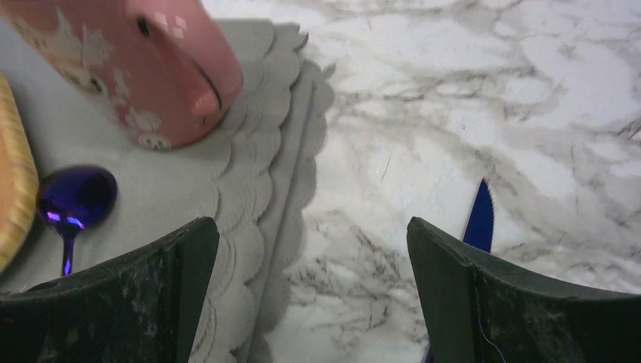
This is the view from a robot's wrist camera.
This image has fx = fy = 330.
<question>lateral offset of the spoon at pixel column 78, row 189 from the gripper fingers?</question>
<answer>left 5.7 in</answer>
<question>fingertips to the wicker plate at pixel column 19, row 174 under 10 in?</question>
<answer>yes</answer>
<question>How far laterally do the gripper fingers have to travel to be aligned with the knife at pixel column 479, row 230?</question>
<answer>right 4.1 in</answer>
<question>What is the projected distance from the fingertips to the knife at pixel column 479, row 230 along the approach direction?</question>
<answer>1.0 in</answer>
